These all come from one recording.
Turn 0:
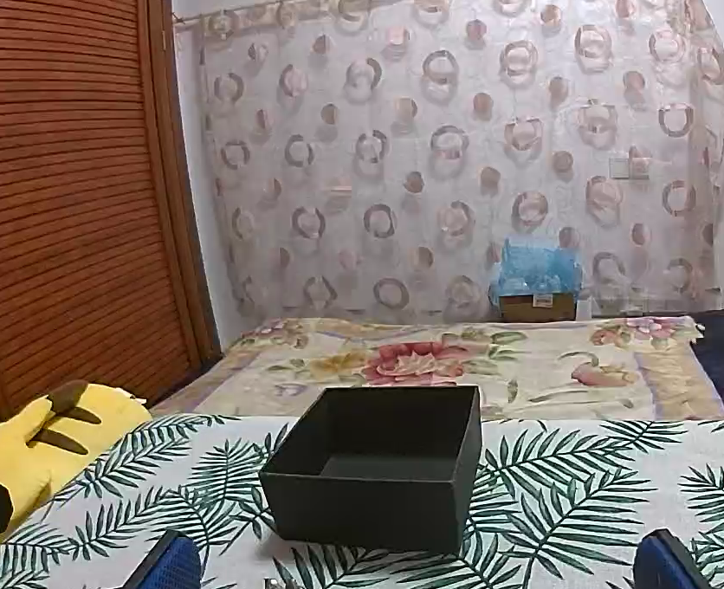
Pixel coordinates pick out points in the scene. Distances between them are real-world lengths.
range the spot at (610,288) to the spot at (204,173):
6.2 feet
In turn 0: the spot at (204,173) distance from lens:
7.9 feet
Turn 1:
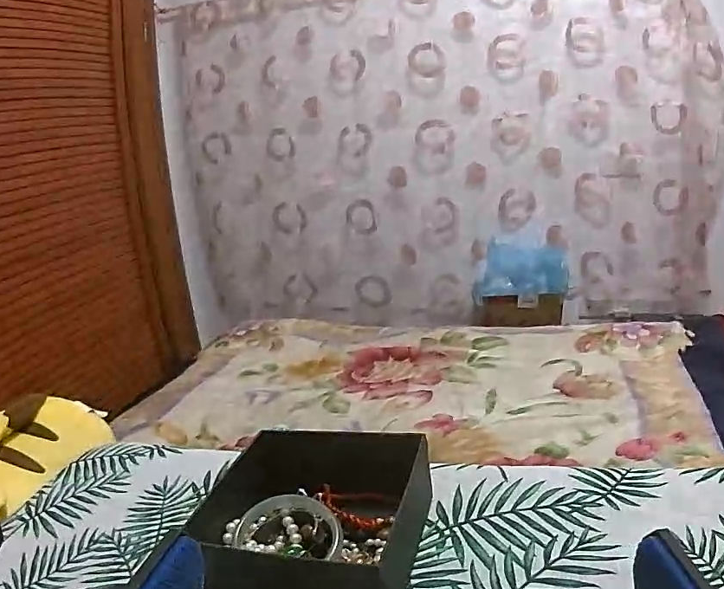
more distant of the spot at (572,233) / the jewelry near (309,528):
the spot at (572,233)
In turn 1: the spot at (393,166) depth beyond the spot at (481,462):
4.2 feet
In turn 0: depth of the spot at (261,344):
5.1 feet
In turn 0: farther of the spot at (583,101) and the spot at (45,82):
the spot at (583,101)
